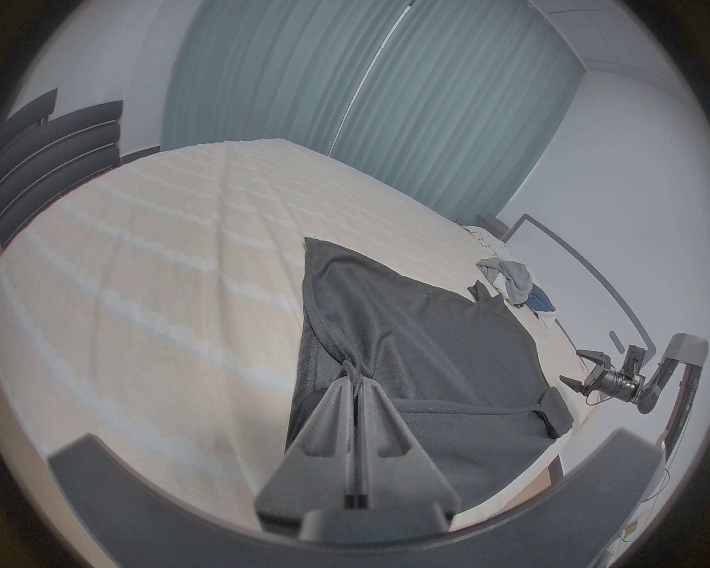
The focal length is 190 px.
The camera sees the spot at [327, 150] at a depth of 51.1in.
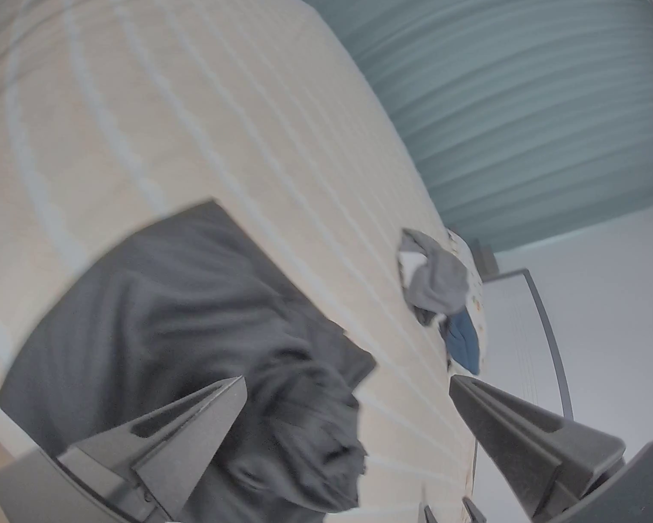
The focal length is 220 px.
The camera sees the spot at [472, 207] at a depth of 55.8in.
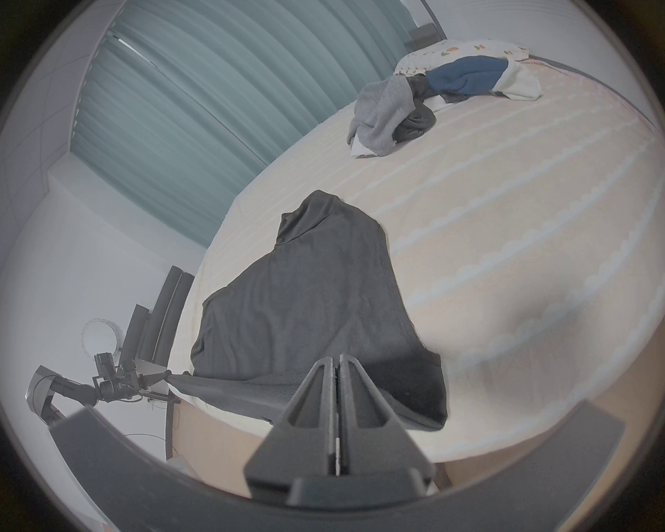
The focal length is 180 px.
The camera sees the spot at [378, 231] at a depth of 9.4in.
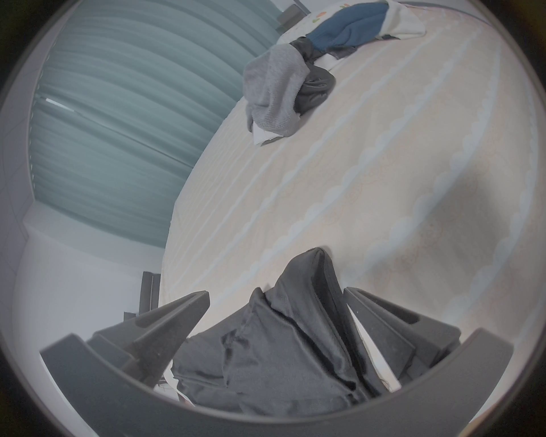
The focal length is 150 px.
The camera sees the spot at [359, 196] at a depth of 5.2in.
